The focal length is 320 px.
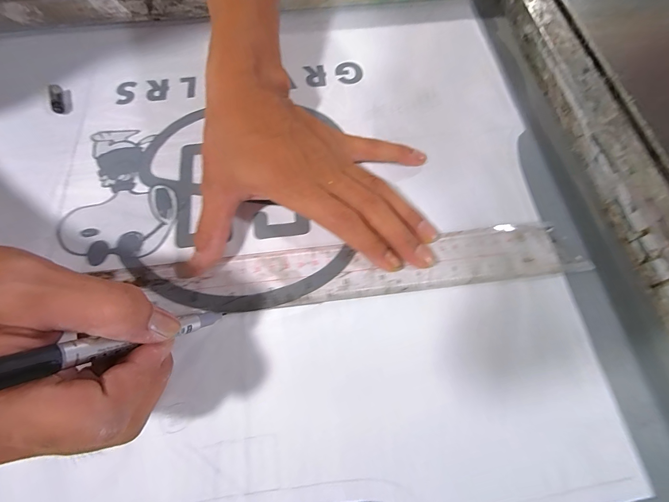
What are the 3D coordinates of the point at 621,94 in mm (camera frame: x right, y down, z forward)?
(227, -123, 256)

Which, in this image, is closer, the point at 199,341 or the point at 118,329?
the point at 118,329

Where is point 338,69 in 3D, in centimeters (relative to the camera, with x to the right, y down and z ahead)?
(0.4, -16.9, 30.2)

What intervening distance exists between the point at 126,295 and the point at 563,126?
1.103 ft

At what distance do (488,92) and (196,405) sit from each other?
1.106ft

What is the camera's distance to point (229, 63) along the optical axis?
22.4 cm

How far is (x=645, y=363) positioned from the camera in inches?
7.89

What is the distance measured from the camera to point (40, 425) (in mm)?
114

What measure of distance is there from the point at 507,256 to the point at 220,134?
8.42 inches

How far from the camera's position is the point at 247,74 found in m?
0.23

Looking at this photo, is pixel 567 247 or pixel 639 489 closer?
pixel 639 489

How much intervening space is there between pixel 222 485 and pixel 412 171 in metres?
0.24

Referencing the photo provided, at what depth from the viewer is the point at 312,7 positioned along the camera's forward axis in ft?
1.09

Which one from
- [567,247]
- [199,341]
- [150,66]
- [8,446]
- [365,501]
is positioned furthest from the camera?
[150,66]

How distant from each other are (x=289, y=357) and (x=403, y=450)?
0.09m

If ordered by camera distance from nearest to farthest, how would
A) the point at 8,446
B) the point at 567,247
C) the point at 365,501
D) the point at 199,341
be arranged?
the point at 8,446, the point at 365,501, the point at 199,341, the point at 567,247

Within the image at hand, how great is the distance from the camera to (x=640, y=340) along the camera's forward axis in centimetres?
20.5

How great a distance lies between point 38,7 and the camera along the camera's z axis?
0.30m

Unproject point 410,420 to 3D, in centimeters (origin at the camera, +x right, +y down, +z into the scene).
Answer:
(4.5, 10.0, 19.1)

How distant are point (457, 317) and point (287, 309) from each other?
4.45 inches

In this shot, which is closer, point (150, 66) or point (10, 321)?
point (10, 321)

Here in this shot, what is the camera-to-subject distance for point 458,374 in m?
0.20

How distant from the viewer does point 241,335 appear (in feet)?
0.69
